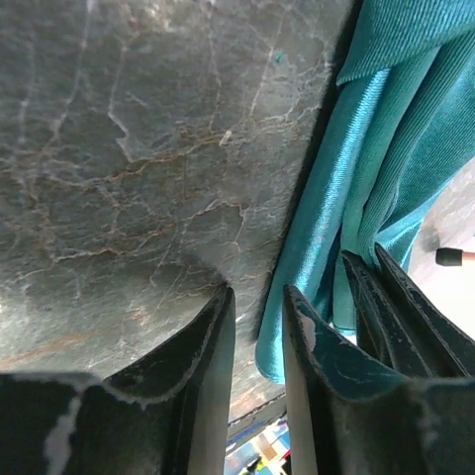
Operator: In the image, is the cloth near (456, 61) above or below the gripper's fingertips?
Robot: above
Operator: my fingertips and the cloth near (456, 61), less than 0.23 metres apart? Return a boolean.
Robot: true
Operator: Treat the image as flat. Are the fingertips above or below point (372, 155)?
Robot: below
